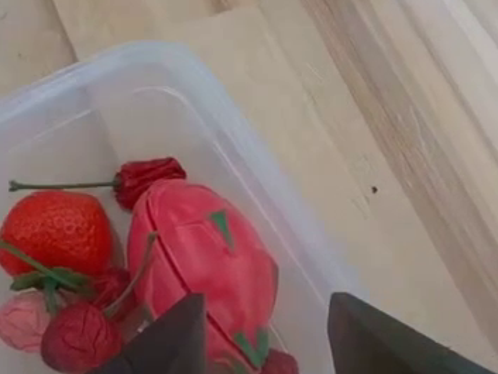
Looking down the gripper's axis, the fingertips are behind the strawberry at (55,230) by 0.051 metres.
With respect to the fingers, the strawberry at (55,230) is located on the left.
